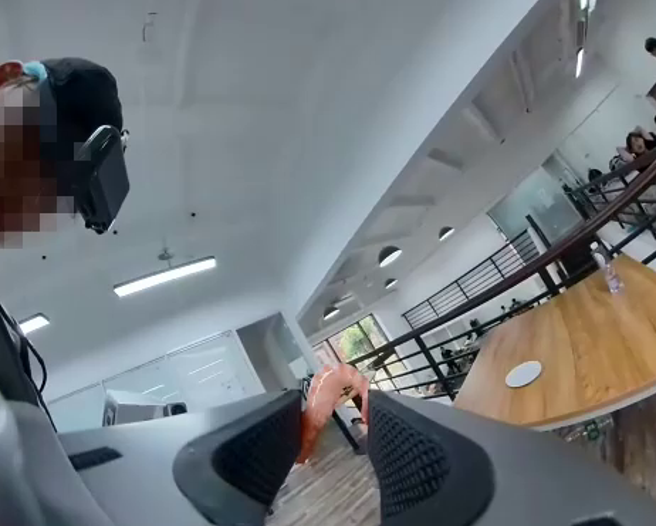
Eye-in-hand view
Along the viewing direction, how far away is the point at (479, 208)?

The point at (479, 208) sits about 4.592 metres away.

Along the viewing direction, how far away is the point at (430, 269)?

The point at (430, 269) sits about 5.924 metres away.

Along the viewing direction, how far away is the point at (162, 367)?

The point at (162, 367) sits about 2.062 metres away.

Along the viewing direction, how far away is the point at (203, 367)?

The point at (203, 367) sits about 2.265 metres away.

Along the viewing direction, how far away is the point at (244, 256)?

The point at (244, 256) sits about 3.246 metres away.

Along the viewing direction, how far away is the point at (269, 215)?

The point at (269, 215) sits about 2.897 metres away.

